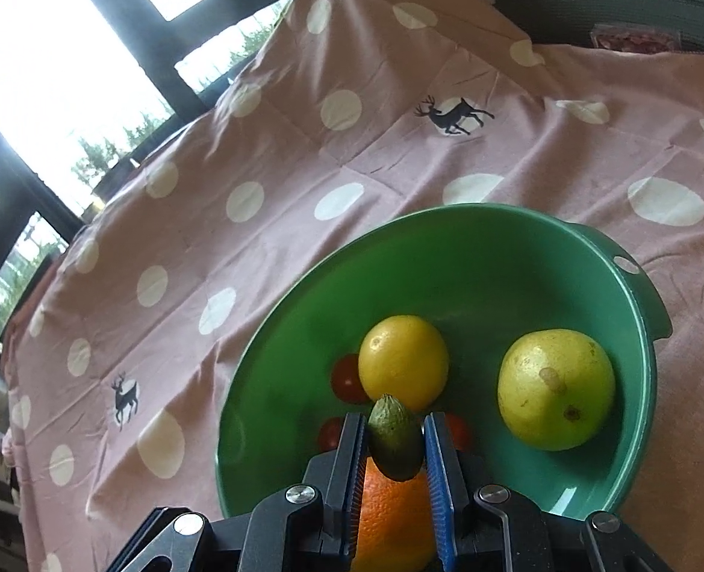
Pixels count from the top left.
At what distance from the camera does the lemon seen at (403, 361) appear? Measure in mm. approximately 187 mm
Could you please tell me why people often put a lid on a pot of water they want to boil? A lid keeps the heat in, so the water boils faster.
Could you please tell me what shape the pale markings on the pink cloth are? Round spots
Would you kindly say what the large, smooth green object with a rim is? It is a green bowl or basin.
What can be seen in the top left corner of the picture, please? A window with dark frames
